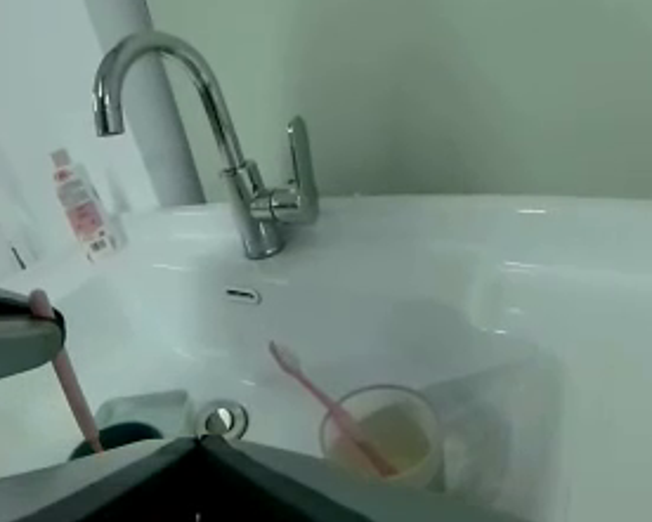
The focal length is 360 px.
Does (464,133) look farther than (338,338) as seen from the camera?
Yes

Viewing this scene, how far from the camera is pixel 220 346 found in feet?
1.429

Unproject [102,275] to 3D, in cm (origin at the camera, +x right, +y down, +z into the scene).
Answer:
(-35.5, 2.4, 49.9)

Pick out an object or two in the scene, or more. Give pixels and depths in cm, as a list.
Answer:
- toothbrush (69, 383): 16.5 cm
- dark teal cup (135, 428): 23.0 cm

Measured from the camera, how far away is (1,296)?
0.144 metres

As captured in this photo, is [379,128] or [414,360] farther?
[379,128]

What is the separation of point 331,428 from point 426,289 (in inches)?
5.63

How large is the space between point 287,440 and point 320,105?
42.4 centimetres

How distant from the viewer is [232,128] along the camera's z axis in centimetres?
34.8

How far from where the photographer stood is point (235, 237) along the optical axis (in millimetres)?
471

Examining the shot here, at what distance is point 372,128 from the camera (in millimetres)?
473

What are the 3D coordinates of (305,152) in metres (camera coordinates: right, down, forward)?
(-0.016, -0.105, 0.344)

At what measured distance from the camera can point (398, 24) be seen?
39.4 centimetres

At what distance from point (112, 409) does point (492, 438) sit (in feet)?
1.348

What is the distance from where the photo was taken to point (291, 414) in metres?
0.376

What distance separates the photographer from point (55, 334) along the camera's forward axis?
14.7 centimetres

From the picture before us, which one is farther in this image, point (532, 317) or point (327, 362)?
point (327, 362)

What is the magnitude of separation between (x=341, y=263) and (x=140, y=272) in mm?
303
